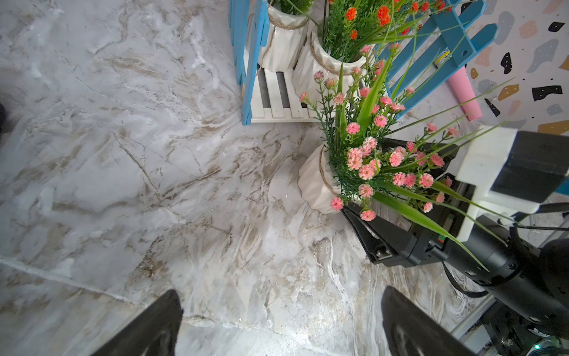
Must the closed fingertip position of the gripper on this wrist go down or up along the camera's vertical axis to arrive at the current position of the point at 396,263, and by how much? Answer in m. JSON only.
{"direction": "down", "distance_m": 0.020}

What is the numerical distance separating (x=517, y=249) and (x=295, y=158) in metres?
0.247

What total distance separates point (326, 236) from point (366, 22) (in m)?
0.257

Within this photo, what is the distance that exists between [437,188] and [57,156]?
1.312ft

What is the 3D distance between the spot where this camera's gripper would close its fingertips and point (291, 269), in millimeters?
174

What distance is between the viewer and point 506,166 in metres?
0.127

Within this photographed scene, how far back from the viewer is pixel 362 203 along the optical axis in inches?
7.93

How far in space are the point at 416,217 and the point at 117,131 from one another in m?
0.347

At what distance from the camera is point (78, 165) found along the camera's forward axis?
231 millimetres

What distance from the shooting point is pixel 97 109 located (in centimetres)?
25.4

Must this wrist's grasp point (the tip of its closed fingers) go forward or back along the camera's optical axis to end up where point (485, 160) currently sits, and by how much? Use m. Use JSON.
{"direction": "forward", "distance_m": 0.039}

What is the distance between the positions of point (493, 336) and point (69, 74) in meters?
0.697

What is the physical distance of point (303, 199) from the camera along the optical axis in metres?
0.294

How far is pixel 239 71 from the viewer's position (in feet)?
1.009

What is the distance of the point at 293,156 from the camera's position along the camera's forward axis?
0.309 m

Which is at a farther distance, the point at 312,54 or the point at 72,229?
the point at 312,54

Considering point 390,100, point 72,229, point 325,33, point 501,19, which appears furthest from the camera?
point 501,19

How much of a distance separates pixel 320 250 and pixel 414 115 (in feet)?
1.118

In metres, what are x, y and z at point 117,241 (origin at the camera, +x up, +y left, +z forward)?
(-0.058, 0.181, 0.221)

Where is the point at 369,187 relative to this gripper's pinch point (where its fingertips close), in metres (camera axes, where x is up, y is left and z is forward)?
(0.048, -0.080, 0.088)

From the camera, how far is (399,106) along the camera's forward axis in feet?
0.628

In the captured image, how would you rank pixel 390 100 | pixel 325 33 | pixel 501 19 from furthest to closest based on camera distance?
pixel 501 19 > pixel 325 33 > pixel 390 100

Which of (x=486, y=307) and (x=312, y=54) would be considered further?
(x=486, y=307)

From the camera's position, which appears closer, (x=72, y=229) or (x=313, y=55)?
(x=72, y=229)

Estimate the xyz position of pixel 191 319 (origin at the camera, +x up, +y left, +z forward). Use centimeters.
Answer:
(-13.7, 9.8, 21.8)

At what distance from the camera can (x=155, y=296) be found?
0.216 m

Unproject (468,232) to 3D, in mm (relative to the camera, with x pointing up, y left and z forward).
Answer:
(-38, -159, 170)
